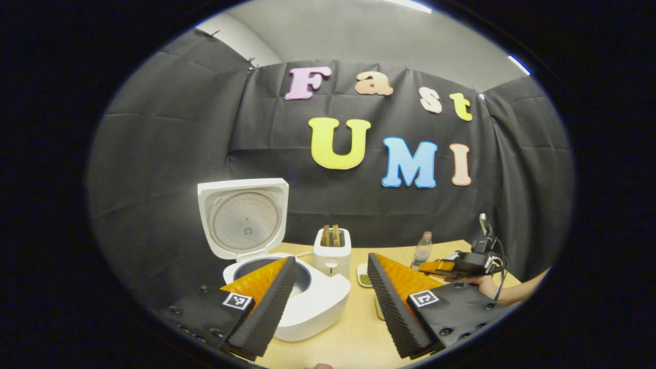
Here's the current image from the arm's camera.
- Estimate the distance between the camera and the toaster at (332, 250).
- 21.4 inches
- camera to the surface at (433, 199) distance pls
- 34.6 inches
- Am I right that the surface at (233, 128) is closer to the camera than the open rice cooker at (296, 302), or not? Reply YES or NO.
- NO
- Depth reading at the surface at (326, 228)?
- 26.4 inches
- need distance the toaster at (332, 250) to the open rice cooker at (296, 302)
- 11.8 inches
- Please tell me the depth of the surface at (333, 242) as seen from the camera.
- 23.9 inches
